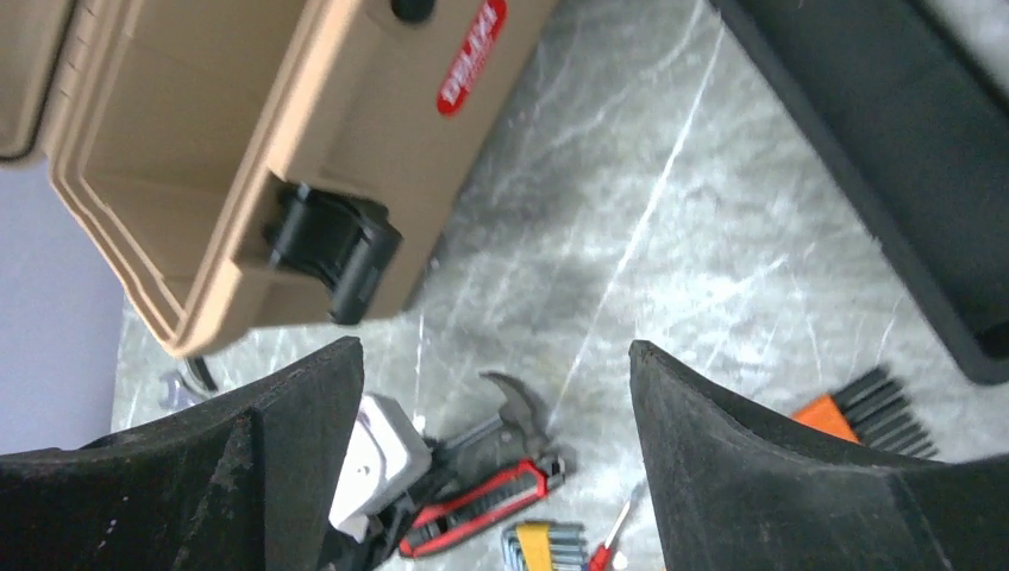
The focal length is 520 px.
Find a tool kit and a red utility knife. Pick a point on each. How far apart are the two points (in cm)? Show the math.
Tool kit: at (355, 86), depth ≈ 23.3 cm
Red utility knife: at (457, 518), depth ≈ 36.8 cm
Offset across the image ≈ 25.9 cm
Depth offset = 36.8 - 23.3 = 13.5 cm
Straight-line distance = sqrt(offset across the image^2 + depth offset^2) = sqrt(25.9^2 + 13.5^2) = 29.2 cm
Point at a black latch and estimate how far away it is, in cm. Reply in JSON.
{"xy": [334, 238], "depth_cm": 26.9}
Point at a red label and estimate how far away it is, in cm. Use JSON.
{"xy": [464, 77], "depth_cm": 31.6}
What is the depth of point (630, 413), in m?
0.323
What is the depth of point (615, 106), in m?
0.342
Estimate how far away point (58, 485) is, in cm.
5.0
